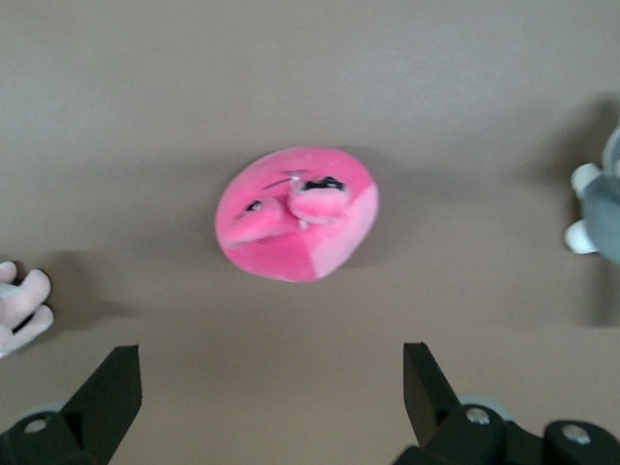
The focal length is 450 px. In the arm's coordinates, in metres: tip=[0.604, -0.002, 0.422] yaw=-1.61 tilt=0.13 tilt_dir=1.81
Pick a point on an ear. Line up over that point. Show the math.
Ear: at (259, 221)
Where the gripper would land: (322, 216)
Offset right in the image: about -0.054 m
Offset up in the image: about -0.003 m
Image right, in the arm's axes = (cos(yaw), sin(yaw)) = (cos(-1.61), sin(-1.61)) = (-0.039, -0.999)
Image up, in the arm's axes = (-sin(yaw), cos(yaw)) = (0.999, -0.039)
Move = offset right * image right + offset up * image up = -0.054 * (-0.039, -0.999) + (-0.003) * (0.999, -0.039) = (-0.001, 0.054) m
New position = tip + move = (0.604, -0.002) + (-0.001, 0.054) = (0.603, 0.052) m
Distance to move = sqrt((-0.001)^2 + 0.054^2) = 0.054 m
Lined up before moving (within 0.02 m)? 0.054 >= 0.02, so no
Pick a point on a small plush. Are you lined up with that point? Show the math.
Small plush: at (297, 211)
Where the gripper would land: (322, 216)
Offset right in the image: about -0.022 m
Offset up in the image: about 0.004 m
Image right, in the arm's axes = (cos(yaw), sin(yaw)) = (cos(-1.61), sin(-1.61)) = (-0.039, -0.999)
Image up, in the arm's axes = (-sin(yaw), cos(yaw)) = (0.999, -0.039)
Move = offset right * image right + offset up * image up = -0.022 * (-0.039, -0.999) + 0.004 * (0.999, -0.039) = (0.005, 0.022) m
New position = tip + move = (0.604, -0.002) + (0.005, 0.022) = (0.609, 0.020) m
Distance to move = sqrt(0.005^2 + 0.022^2) = 0.023 m
Lined up (within 0.02 m)? 0.023 >= 0.02, so no
